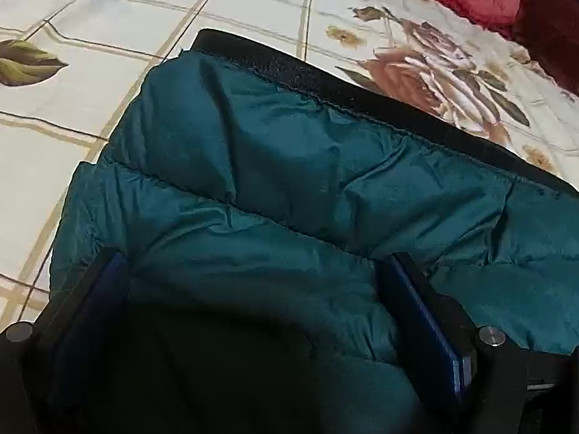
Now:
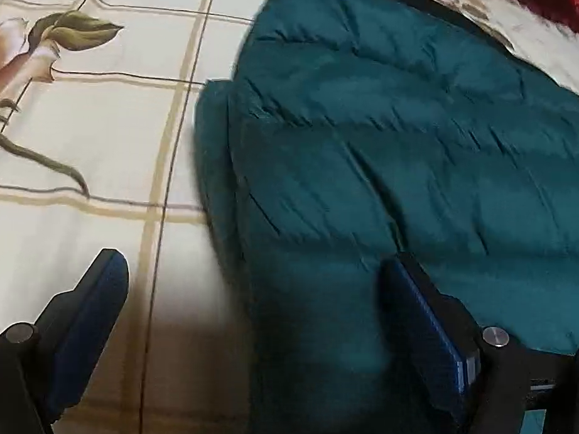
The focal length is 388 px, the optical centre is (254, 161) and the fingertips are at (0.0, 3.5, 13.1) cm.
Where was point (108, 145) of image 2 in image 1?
out of view
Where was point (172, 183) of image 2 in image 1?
[46, 264]
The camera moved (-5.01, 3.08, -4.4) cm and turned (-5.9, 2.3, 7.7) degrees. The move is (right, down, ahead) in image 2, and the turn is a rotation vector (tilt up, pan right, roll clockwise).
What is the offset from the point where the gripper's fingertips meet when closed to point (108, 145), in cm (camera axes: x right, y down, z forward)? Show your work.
Match in image 1: out of view, so can't triangulate
Depth ~ 20.2 cm
Right of the camera ~ -8.0 cm
Down from the camera ~ -0.9 cm
From the fingertips = (right, down, depth) - fingertips = (-8.0, -0.9, 20.2) - (0.0, 3.5, 13.1) = (-8.0, -4.4, 7.1) cm
Is that point where the fingertips would close? no
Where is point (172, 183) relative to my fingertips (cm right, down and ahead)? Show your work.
Match in image 1: (46, 264)
Lens distortion: too large to triangulate
Depth ~ 19.5 cm
Right of the camera = (x - centre x) * depth / focal length = (172 - 254) * 19.5 / 388 = -4.1 cm
Down from the camera = (y - centre y) * depth / focal length = (183 - 161) * 19.5 / 388 = 1.1 cm
From the fingertips = (right, down, depth) - fingertips = (-4.1, 1.1, 19.5) - (0.0, 3.5, 13.1) = (-4.1, -2.4, 6.4) cm
Is that point where the fingertips would close? no
